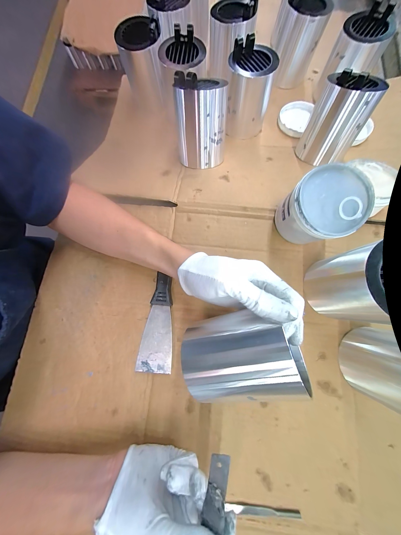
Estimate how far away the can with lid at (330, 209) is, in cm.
24.7
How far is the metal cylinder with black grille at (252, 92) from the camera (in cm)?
35.3
